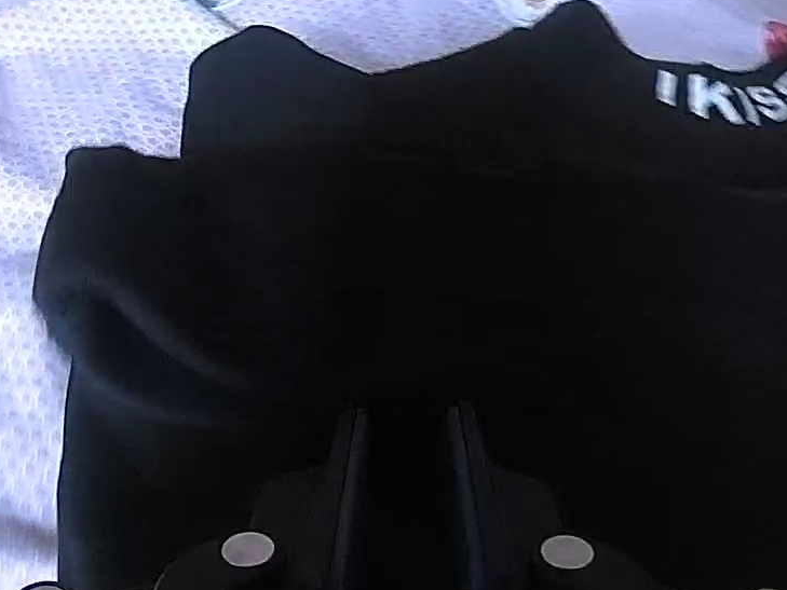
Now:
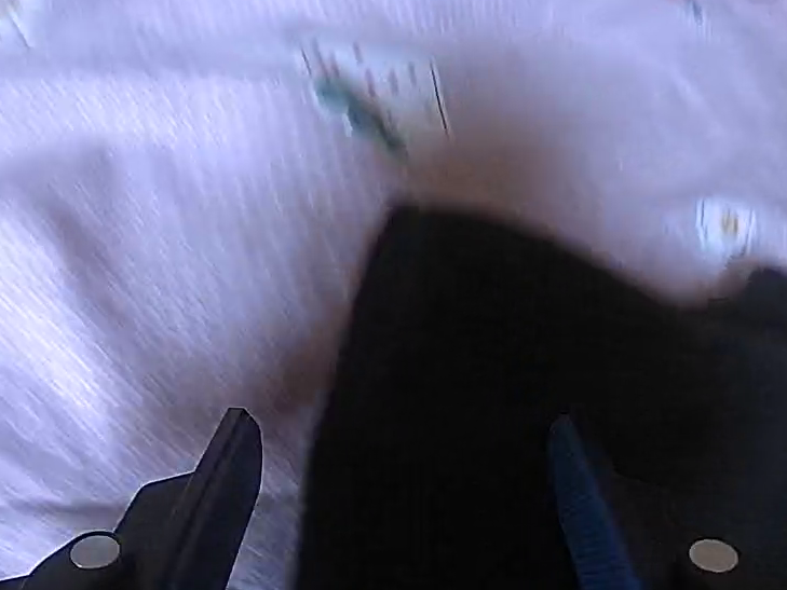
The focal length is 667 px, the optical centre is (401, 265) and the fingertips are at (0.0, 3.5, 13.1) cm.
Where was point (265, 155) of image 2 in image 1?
[111, 34]
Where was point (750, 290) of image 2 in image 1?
[543, 25]
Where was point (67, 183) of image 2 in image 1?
out of view
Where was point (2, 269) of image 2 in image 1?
out of view
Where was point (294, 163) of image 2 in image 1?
[132, 33]
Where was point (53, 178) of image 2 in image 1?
out of view
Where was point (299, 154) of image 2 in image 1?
[136, 27]
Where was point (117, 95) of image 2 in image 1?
[7, 30]
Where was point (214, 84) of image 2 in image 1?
[75, 6]
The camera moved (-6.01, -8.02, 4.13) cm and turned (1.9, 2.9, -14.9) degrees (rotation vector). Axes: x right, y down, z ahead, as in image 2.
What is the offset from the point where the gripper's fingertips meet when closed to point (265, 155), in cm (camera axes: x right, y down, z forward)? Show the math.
In image 1: (111, 34)
Lens distortion: too large to triangulate
Depth ≈ 18.8 cm
Right of the camera = (x − centre x) × depth ÷ focal length = (265 − 401) × 18.8 ÷ 667 = -3.8 cm
Down from the camera = (y − centre y) × depth ÷ focal length = (155 − 265) × 18.8 ÷ 667 = -3.1 cm
Offset = (right, down, depth) − fingertips = (-3.8, -3.1, 18.8) − (0.0, 3.5, 13.1) = (-3.8, -6.6, 5.7) cm
Between the fingers? no
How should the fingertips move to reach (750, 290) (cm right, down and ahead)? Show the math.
In image 1: (543, 25)
Lens distortion: too large to triangulate
Depth ≈ 21.1 cm
Right of the camera ≈ 12.3 cm
Down from the camera ≈ 0.9 cm
Offset = (right, down, depth) − fingertips = (12.3, 0.9, 21.1) − (0.0, 3.5, 13.1) = (12.3, -2.6, 8.0) cm
Between the fingers? no
